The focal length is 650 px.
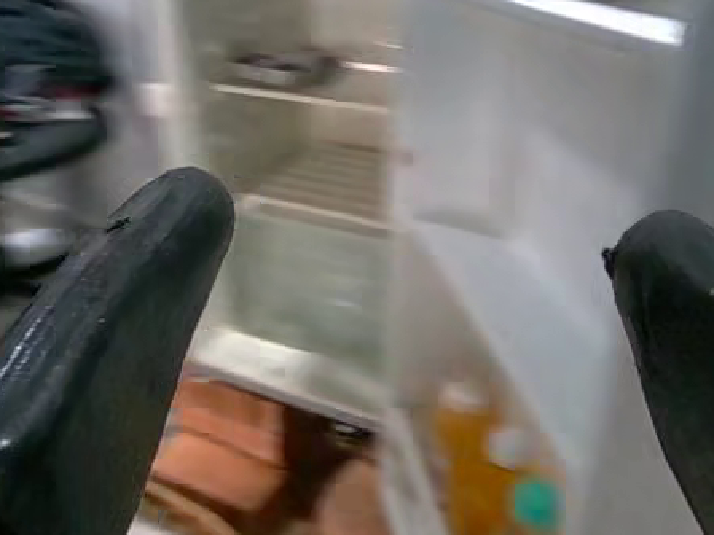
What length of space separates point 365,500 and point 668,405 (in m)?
0.790

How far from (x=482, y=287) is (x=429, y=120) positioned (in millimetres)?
151

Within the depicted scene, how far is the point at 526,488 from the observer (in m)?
0.467

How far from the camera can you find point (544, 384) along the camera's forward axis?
1.227ft

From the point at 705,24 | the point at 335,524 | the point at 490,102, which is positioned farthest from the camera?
the point at 335,524

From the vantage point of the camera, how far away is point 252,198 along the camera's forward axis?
908 millimetres

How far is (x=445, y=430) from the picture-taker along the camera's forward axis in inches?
23.59

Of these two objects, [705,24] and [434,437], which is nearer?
[705,24]

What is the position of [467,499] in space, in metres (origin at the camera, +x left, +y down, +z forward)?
(-0.092, 0.191, 0.545)

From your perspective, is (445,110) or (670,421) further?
(445,110)

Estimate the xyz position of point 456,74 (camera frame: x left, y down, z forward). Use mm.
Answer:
(-79, -153, 498)

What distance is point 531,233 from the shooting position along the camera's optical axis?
49.0cm

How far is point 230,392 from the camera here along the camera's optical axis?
39.01 inches

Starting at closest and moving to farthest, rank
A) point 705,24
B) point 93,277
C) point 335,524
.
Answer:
point 93,277
point 705,24
point 335,524

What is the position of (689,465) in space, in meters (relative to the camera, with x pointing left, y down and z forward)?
(-0.043, 0.025, 0.084)

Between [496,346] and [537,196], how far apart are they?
130 mm

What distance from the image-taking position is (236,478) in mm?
996

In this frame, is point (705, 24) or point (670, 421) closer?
point (670, 421)

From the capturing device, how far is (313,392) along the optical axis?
35.84 inches

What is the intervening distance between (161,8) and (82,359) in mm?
790

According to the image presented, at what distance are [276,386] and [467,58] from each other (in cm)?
58.2

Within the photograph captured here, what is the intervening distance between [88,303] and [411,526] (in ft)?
2.043

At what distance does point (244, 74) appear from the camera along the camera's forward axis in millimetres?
845
